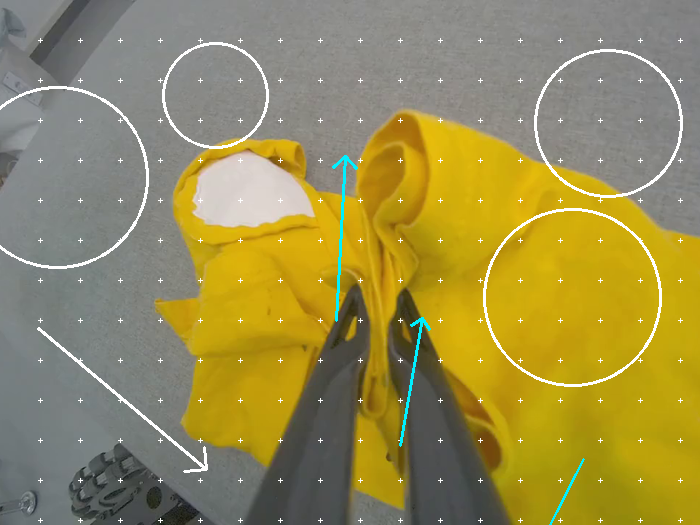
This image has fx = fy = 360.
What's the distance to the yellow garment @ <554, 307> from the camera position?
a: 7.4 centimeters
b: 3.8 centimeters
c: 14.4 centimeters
c
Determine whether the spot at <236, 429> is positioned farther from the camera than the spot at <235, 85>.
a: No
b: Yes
a
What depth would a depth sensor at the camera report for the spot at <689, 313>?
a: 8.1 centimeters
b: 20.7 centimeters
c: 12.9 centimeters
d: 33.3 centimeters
c
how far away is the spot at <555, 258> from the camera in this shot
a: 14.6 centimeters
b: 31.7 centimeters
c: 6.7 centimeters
a
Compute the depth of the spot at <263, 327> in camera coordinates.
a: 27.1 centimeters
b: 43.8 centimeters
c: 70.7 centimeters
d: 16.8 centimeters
d
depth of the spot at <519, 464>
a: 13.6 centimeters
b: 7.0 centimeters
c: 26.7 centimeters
a
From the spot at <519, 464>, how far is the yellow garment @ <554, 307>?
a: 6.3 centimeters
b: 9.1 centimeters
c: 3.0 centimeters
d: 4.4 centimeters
a
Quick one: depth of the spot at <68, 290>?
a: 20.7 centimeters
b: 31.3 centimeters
b
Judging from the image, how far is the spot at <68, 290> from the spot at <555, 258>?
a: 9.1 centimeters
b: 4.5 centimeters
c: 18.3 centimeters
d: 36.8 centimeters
d
